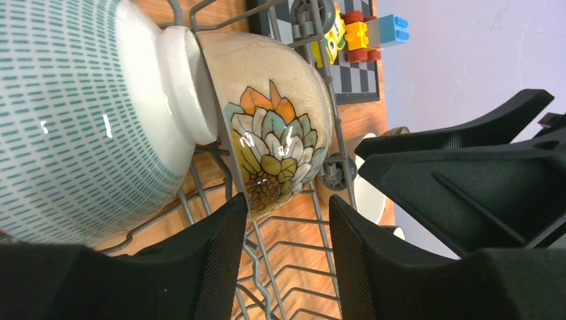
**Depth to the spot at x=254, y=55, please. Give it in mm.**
133

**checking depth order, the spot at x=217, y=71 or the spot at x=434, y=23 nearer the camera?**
spot at x=217, y=71

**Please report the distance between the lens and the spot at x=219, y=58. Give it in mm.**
126

